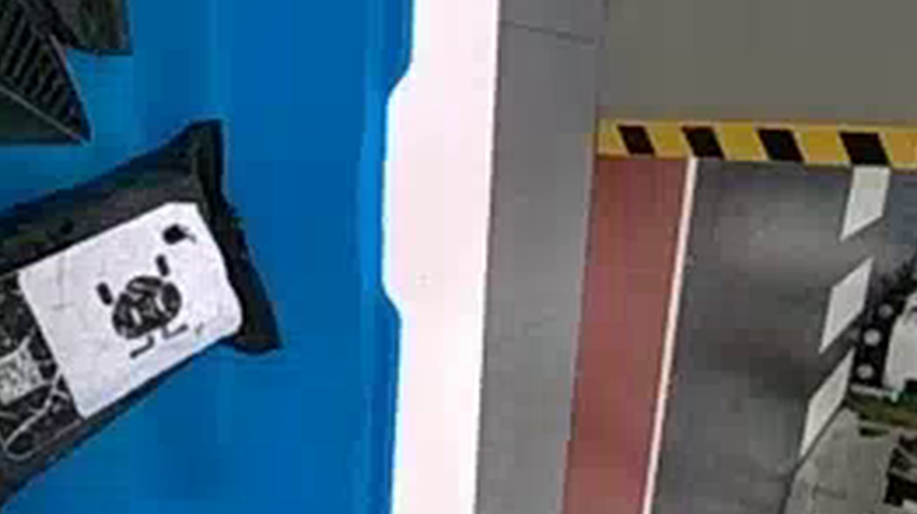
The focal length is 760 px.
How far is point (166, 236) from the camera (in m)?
0.253
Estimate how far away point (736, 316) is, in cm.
394.4
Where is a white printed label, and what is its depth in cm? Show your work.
Pixel: (131, 298)
Endpoints: (50, 344), (222, 265)
Size in pixels = sqrt((222 - 50)^2 + (344 - 265)^2) = 189 px
Actual size: about 6.4 cm
Depth = focal length * actual size / size in pixels = 760 * 6.4 / 189 = 25.7 cm
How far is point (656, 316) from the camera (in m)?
2.983
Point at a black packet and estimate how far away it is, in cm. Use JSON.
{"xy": [57, 277], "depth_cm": 22.7}
